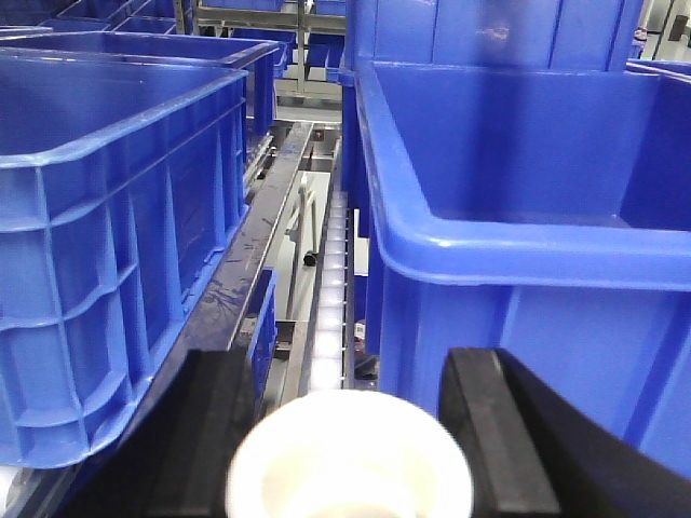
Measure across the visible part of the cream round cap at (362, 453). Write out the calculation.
Physical span ~ 3.5 cm
Endpoints: (235, 453), (463, 453)
Span in the image = 463 - 235 = 228 px
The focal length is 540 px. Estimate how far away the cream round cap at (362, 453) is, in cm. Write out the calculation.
Depth = focal length * physical span / span in the image = 540 * 3.5 / 228 = 8.3 cm
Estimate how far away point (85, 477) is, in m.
0.308
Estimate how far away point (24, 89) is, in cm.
56.7
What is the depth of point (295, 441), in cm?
8.6
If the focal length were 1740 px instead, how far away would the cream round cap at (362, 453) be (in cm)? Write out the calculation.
Depth = focal length * physical span / span in the image = 1740 * 3.5 / 228 = 26.7 cm
